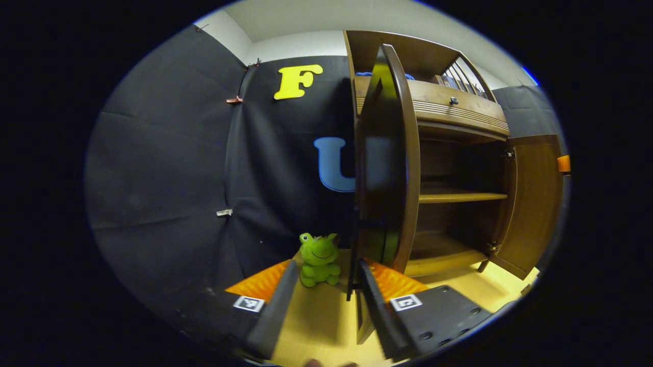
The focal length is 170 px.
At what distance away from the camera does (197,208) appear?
0.572 metres

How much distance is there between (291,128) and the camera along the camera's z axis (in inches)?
32.02

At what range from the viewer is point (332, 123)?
2.599 feet

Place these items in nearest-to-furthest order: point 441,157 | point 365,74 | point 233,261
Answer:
point 365,74
point 441,157
point 233,261

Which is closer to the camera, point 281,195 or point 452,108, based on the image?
point 452,108

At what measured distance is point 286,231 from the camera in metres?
0.889

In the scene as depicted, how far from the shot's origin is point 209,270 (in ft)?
1.876

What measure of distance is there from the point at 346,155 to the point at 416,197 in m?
0.726

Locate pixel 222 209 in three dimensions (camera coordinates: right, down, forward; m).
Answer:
(-0.553, 0.140, 0.740)

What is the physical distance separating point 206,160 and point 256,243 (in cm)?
62.4

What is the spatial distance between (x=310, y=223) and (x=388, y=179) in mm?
785

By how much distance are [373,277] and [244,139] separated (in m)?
0.948

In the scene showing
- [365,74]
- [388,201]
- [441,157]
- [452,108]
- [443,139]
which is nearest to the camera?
[388,201]

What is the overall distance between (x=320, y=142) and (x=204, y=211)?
0.704 metres

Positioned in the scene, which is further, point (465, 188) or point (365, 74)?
point (465, 188)

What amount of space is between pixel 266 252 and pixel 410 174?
1.037 m

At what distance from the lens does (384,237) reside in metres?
0.141

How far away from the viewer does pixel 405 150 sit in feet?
0.330

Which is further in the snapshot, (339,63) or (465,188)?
(339,63)

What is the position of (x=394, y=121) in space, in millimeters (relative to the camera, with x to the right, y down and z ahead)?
(57, -61, 117)

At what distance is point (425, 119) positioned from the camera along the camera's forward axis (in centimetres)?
33.4

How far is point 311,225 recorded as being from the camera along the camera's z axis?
0.880 meters

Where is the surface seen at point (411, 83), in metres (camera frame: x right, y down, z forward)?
(0.244, -0.330, 0.324)
